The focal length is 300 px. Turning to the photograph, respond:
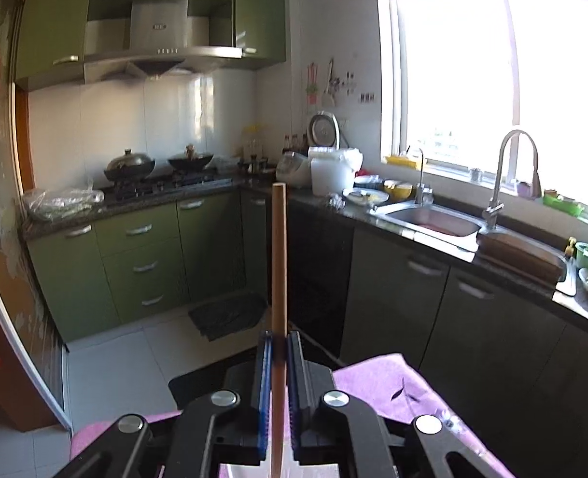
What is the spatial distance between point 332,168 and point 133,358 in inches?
56.55

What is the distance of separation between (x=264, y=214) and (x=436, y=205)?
883 mm

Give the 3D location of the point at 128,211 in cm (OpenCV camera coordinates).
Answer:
(-85.7, -16.0, 137.4)

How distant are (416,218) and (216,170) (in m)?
1.44

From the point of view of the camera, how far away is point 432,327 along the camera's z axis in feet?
2.87

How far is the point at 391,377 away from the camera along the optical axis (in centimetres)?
45.8

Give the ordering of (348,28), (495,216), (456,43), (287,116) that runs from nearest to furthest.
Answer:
(495,216), (456,43), (348,28), (287,116)

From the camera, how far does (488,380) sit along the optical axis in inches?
27.70

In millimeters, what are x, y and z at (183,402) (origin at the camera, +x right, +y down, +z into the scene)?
(-504, 743, 1140)

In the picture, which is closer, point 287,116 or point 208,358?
point 208,358

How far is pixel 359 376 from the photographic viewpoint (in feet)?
1.52

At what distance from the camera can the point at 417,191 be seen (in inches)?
50.55

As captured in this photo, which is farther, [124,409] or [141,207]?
[141,207]

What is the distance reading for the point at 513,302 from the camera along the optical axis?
62.7 cm

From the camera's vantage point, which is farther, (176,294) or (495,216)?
(176,294)

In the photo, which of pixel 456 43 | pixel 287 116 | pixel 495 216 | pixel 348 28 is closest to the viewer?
pixel 495 216

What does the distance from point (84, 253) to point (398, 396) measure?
5.047 feet

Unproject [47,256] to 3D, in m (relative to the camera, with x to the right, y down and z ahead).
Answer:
(-1.256, 0.051, 1.135)

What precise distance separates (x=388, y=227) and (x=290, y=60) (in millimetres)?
1507

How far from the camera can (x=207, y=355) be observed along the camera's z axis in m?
1.45

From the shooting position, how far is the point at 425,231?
36.59 inches

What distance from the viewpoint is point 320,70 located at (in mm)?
1722

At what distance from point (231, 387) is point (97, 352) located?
181.0cm
